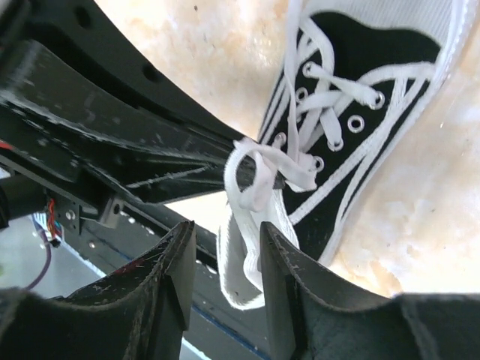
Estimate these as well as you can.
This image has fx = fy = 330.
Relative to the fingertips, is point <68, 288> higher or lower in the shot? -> Lower
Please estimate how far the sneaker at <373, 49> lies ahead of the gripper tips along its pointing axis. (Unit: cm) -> Approx. 8 cm
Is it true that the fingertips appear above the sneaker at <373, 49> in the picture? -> No
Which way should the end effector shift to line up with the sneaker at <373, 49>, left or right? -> Right
